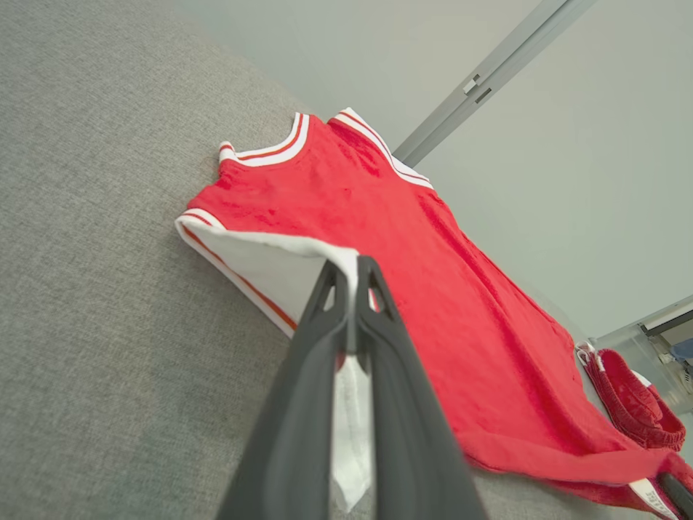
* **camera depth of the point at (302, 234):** 21.6 cm
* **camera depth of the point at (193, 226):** 15.0 cm
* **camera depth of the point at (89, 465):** 10.8 cm
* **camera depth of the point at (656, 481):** 26.2 cm
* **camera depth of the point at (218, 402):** 14.2 cm
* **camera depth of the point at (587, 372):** 46.0 cm
